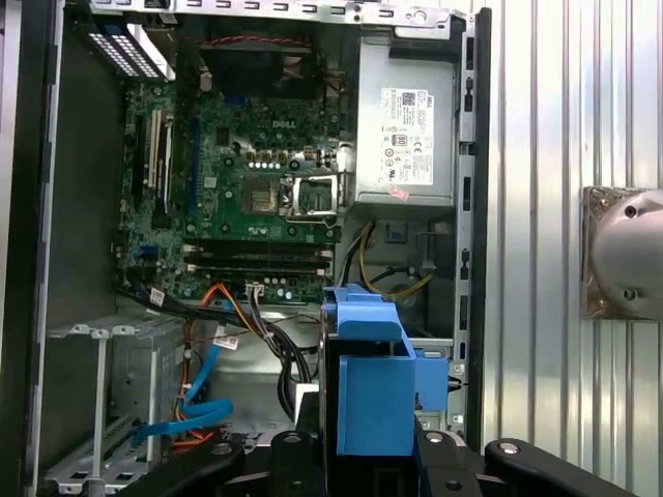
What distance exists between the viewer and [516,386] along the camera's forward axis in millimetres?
488

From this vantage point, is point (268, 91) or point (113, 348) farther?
point (113, 348)

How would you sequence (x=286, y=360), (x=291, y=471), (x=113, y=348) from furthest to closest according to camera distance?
(x=113, y=348)
(x=286, y=360)
(x=291, y=471)

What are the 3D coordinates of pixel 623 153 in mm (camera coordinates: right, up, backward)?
(361, 122, -499)

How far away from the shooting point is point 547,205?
19.50 inches

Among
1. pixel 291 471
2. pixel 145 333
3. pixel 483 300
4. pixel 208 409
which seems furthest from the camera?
pixel 208 409

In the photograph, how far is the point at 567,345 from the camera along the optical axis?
0.49m

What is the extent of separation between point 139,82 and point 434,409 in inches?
18.00

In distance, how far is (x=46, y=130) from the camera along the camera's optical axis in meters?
0.31

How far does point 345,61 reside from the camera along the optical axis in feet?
1.24

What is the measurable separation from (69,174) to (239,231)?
173 mm

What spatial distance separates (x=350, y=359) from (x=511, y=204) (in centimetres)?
44.8

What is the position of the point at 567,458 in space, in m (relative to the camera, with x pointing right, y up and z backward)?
(0.285, -0.246, -0.487)

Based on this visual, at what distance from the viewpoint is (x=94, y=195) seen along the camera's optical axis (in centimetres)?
39.9

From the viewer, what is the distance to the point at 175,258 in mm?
459

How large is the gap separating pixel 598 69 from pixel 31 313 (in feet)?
2.13

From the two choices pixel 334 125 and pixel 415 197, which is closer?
pixel 415 197

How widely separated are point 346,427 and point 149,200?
42.0cm

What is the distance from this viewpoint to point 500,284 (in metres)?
0.49

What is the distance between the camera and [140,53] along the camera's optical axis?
1.320 ft

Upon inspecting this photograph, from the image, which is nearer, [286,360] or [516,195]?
[286,360]

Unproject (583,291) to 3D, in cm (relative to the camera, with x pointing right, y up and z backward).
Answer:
(30.5, -4.6, -48.7)

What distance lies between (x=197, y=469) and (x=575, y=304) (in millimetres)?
514
